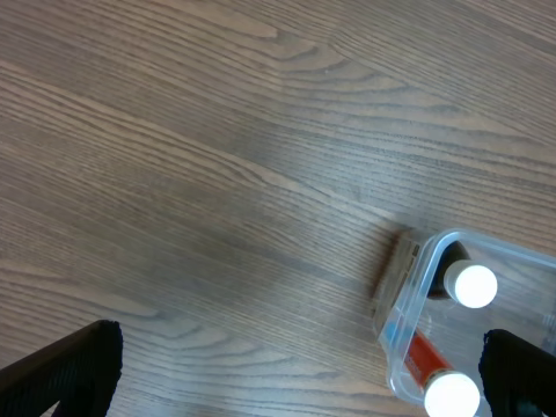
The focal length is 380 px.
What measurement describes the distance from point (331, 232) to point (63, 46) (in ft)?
0.963

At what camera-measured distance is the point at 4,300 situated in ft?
1.173

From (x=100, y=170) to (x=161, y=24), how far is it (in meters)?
0.143

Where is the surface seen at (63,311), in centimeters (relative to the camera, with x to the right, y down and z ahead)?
(-19.9, 9.5, 35.8)

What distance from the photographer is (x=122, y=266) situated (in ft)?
1.169

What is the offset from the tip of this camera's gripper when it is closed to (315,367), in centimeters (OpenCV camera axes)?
(3.2, 12.1, 26.9)

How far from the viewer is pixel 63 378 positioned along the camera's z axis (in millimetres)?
75

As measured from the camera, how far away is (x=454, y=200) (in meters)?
0.355

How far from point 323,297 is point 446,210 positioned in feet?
0.478

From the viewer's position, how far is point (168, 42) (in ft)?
1.127

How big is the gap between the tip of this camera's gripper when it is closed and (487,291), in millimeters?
202

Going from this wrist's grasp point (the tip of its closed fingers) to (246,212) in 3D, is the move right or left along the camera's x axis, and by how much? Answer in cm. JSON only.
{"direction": "left", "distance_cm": 3.4}

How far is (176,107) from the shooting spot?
0.347 metres

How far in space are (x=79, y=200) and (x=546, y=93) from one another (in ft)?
1.491

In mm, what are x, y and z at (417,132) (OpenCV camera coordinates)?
(133, -72, 351)

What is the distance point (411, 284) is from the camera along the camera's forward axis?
27.8 cm

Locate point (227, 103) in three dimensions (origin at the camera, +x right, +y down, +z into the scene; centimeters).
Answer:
(-4.5, -9.6, 34.7)

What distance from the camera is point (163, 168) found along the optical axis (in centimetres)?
35.1

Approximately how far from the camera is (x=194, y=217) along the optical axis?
13.93 inches

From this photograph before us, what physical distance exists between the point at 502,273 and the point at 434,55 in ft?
0.735

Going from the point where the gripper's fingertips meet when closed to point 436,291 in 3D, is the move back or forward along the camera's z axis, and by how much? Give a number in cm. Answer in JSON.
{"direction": "forward", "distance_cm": 18.2}

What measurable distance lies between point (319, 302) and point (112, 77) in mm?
281
